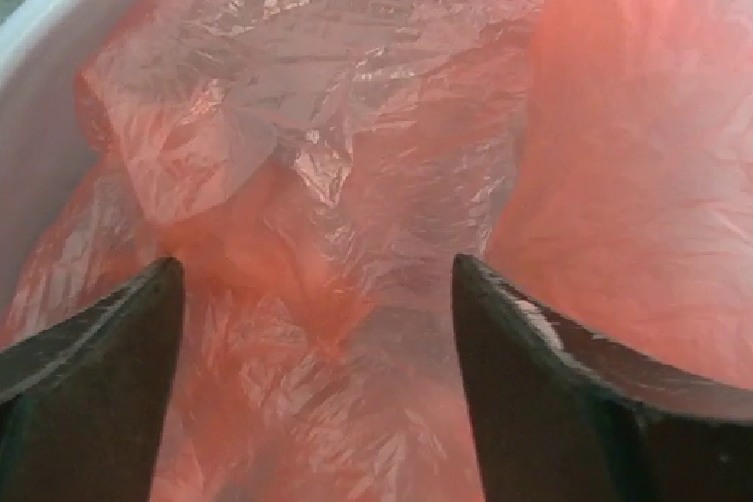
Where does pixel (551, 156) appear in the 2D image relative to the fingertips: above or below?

above

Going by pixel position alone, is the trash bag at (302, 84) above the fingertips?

yes

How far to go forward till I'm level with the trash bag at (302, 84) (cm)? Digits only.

3.2

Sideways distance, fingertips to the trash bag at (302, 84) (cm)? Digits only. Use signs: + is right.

-0.3

